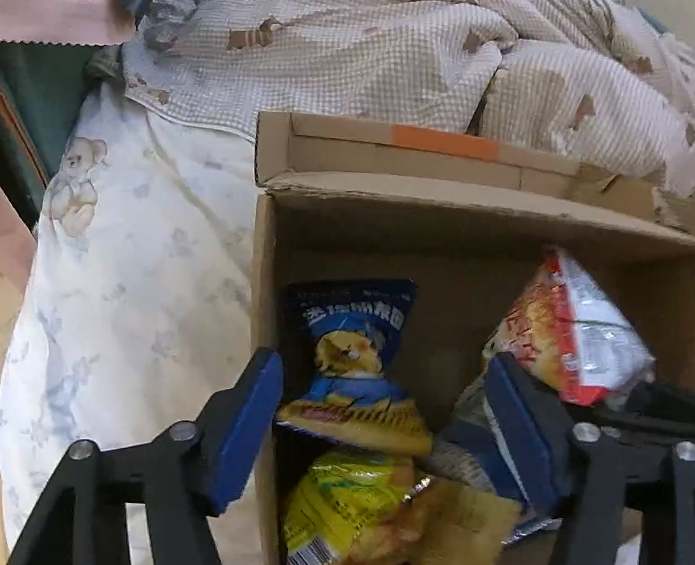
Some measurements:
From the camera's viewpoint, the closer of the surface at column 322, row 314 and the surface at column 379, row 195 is the surface at column 379, row 195.
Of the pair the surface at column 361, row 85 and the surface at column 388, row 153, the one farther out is the surface at column 361, row 85.
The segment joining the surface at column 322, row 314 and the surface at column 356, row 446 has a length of 3 inches.
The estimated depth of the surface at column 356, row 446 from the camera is 6 inches.
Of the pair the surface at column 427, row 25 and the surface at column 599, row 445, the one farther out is the surface at column 427, row 25.
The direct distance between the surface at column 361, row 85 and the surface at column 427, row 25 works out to 4 inches.
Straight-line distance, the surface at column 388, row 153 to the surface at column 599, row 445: 11 inches.
